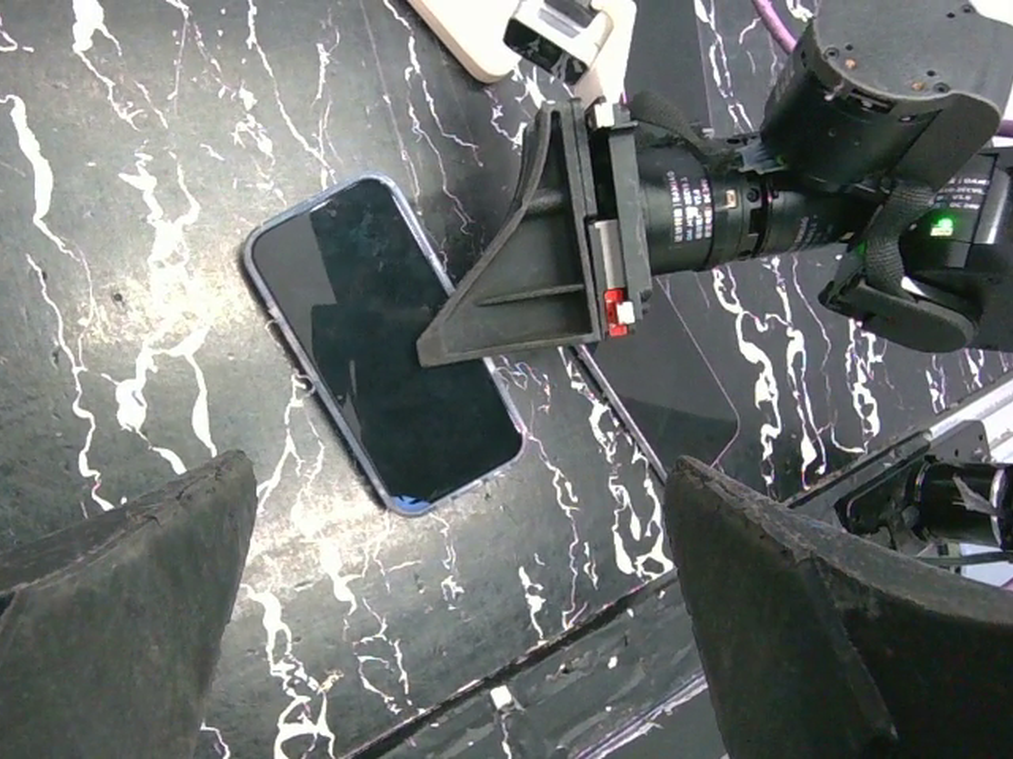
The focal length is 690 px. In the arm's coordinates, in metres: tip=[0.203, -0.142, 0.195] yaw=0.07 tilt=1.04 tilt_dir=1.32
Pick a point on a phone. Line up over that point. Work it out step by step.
Phone: pixel (353, 283)
Going straight down, the gripper lands at: (268, 453)
Error right in the image ≈ 0.035 m
Error up in the image ≈ 0.080 m
Image right, in the arm's axes = (cos(yaw), sin(yaw)) = (cos(0.07), sin(0.07)) = (0.998, 0.070)
Image up, in the arm's axes = (-sin(yaw), cos(yaw)) = (-0.070, 0.998)
Move = error right * image right + error up * image up = 0.035 * (0.998, 0.070) + 0.080 * (-0.070, 0.998) = (0.029, 0.082) m
New position = tip + move = (0.203, -0.142) + (0.029, 0.082) = (0.232, -0.060) m
Length of the move = sqrt(0.029^2 + 0.082^2) = 0.087 m
Lined up already (within 0.02 m)? 0.087 >= 0.02, so no
